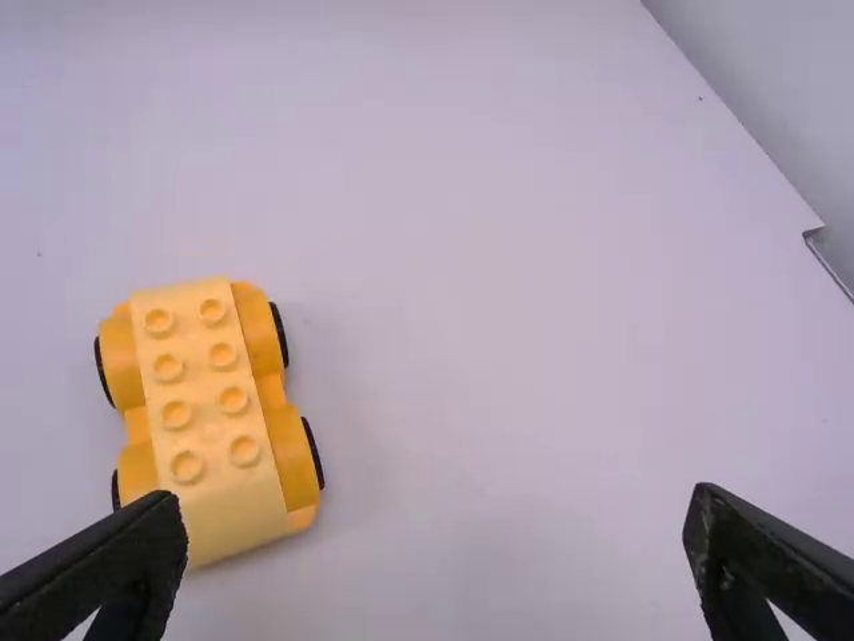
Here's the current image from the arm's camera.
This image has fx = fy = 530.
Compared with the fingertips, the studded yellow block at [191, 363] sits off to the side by 74 millimeters left.
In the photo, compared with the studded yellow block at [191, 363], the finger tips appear lower.
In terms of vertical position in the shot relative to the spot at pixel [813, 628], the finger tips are further up.
